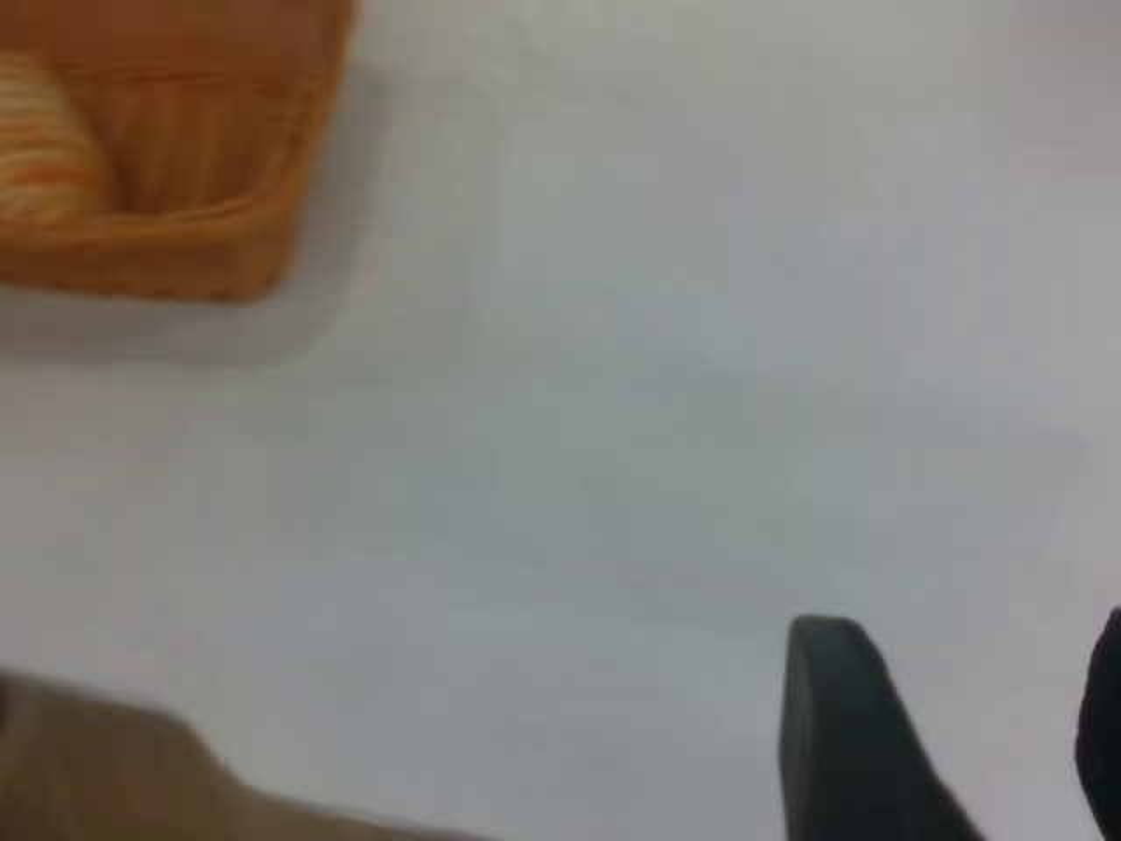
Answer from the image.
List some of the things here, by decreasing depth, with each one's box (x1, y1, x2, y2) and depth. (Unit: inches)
- brown wicker basket: [0, 0, 354, 300], 21.5 in
- brown object: [0, 678, 448, 841], 15.7 in

